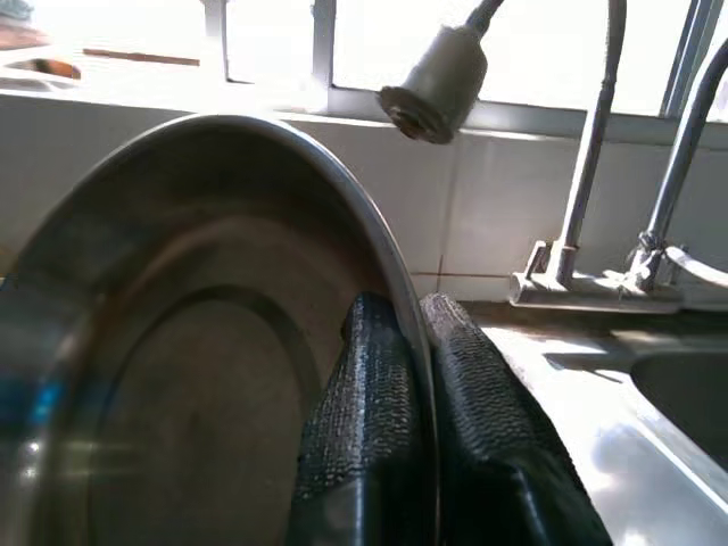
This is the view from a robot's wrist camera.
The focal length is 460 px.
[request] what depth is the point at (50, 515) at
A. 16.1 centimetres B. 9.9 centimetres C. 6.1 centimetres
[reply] A
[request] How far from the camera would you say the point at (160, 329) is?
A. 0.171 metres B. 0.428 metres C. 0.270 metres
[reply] A
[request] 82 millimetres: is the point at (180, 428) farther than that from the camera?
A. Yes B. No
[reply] A
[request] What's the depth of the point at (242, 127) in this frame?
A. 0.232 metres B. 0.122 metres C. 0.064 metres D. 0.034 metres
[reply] B
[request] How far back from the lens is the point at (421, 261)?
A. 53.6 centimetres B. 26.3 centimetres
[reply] A
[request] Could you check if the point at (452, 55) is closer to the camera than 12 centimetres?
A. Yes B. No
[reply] B
